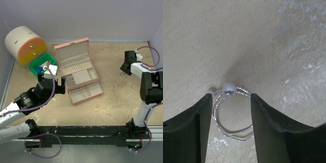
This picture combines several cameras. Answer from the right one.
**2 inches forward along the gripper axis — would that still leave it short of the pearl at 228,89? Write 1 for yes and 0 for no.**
0

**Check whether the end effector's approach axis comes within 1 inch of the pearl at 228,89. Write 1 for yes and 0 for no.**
1

